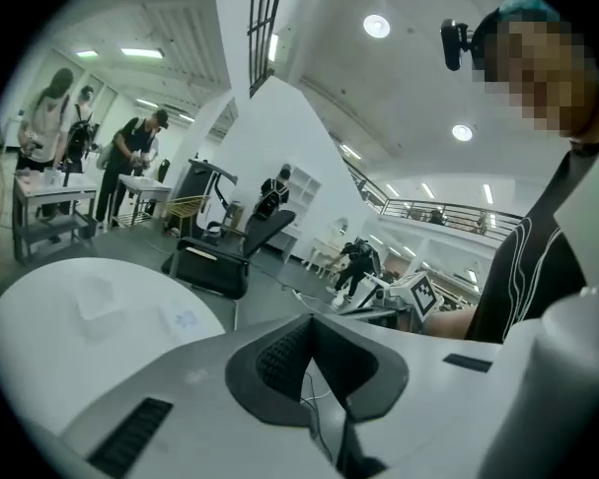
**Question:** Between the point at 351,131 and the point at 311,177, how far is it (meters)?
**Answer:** Roughly 5.29 m.

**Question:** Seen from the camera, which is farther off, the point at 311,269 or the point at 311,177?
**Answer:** The point at 311,269.

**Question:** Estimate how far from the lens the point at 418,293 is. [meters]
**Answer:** Roughly 0.19 m.

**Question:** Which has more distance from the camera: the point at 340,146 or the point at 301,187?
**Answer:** The point at 340,146.

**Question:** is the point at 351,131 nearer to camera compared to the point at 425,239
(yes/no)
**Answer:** No.

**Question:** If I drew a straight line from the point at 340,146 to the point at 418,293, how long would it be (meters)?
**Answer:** Roughly 8.96 m.

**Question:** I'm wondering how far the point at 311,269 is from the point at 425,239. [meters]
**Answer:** Roughly 3.57 m.

